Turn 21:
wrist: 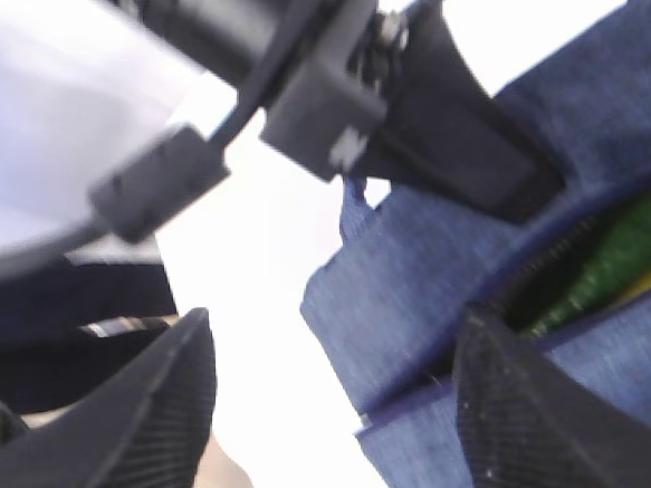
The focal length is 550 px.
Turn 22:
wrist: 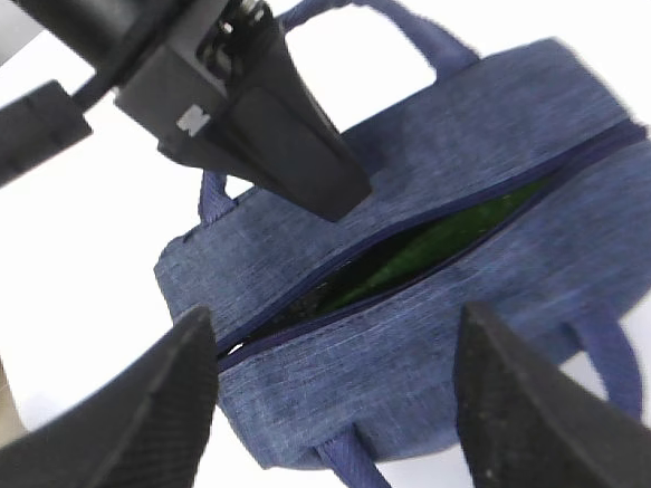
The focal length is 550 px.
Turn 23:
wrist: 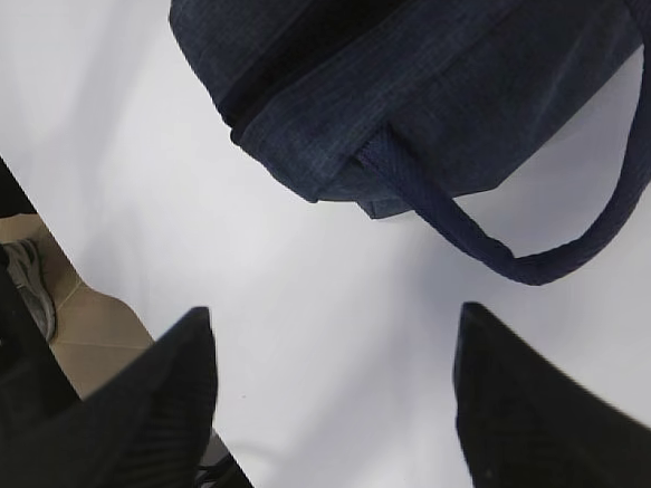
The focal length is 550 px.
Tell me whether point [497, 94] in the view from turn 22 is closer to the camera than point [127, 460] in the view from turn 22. No.
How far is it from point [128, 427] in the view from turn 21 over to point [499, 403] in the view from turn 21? ~5.7 cm.
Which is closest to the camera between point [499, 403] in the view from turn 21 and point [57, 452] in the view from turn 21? Point [57, 452] in the view from turn 21.
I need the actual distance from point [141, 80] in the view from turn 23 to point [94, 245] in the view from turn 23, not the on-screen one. ~15.5 cm.
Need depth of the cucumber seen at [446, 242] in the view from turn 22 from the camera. ~20.4 cm.
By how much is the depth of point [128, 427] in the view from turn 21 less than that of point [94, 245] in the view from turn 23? 43.3 cm.
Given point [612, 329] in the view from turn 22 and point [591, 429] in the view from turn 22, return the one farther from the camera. Point [612, 329] in the view from turn 22.
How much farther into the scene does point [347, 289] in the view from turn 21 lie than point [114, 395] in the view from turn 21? ~15.4 cm.
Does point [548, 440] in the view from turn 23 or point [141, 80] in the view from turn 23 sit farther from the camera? Point [141, 80] in the view from turn 23.
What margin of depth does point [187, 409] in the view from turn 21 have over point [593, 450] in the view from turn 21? ~3.1 cm.
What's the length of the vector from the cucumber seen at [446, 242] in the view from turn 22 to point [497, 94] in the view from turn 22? ~5.9 cm.
